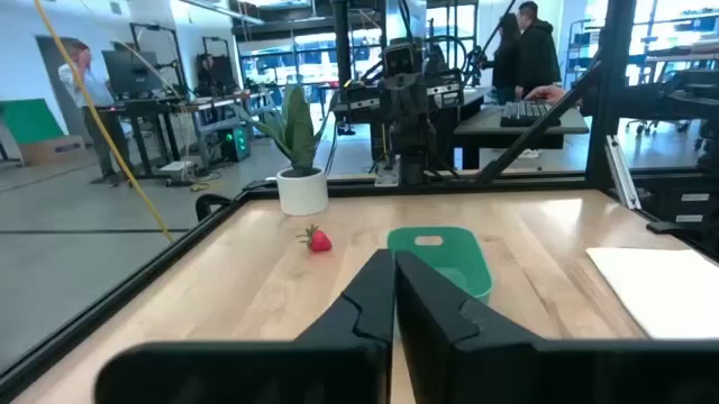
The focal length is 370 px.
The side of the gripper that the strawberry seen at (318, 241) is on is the left.
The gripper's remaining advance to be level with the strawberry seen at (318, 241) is 15.5 inches.
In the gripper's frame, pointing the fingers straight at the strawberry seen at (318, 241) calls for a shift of 3.0 inches left and 7.1 inches down.
